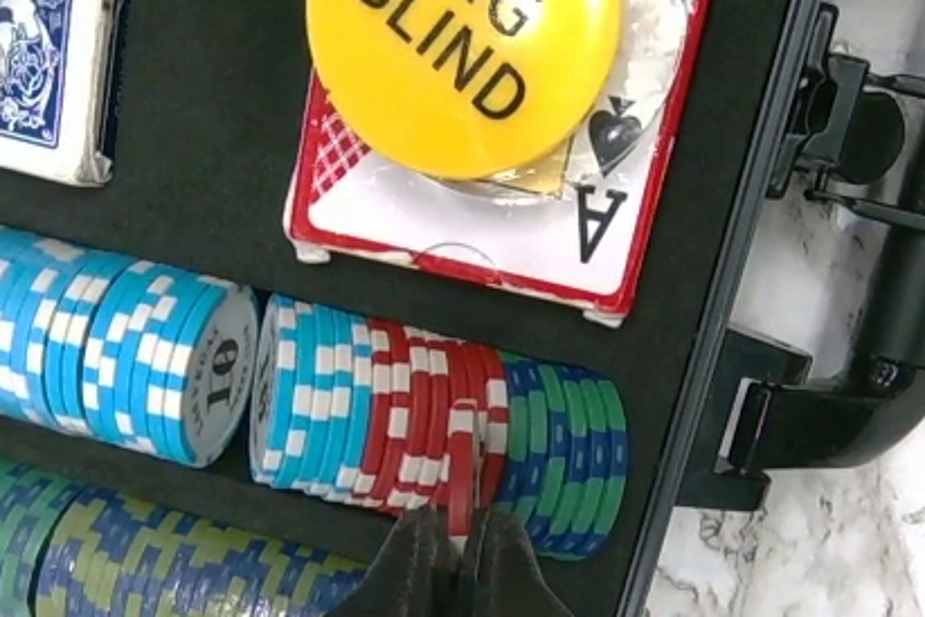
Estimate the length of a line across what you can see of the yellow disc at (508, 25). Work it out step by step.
True span ≈ 4.9 cm
Endpoints: (309, 25), (620, 25)
Apparent span = 620 - 309 = 311 px
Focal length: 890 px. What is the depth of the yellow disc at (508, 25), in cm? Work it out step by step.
Depth = focal length × true span / apparent span = 890 × 4.9 / 311 = 14.0 cm
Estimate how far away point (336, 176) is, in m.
0.160
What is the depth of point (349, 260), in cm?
17.2
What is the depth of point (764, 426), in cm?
17.5
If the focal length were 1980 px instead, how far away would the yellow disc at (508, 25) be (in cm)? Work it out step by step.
Depth = focal length × true span / apparent span = 1980 × 4.9 / 311 = 31.2 cm
